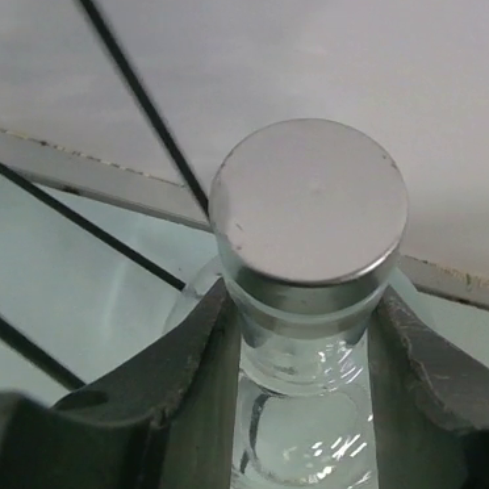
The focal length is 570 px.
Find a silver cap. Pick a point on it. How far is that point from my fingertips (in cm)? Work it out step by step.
Where the fingertips would meet: pixel (310, 290), depth: about 14.9 cm
Silver cap: pixel (309, 195), depth: about 9.2 cm
Ahead = object depth - fingertip depth = 9.2 - 14.9 = -5.7 cm
Right of the fingertips: about 0.1 cm
Down from the fingertips: about -2.2 cm
Straight-line distance = sqrt(ahead^2 + right^2 + down^2) = sqrt((-5.7)^2 + 0.1^2 + (-2.2)^2) = 6.1 cm
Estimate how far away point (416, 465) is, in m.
0.08
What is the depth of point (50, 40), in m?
0.25
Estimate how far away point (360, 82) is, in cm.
25.6
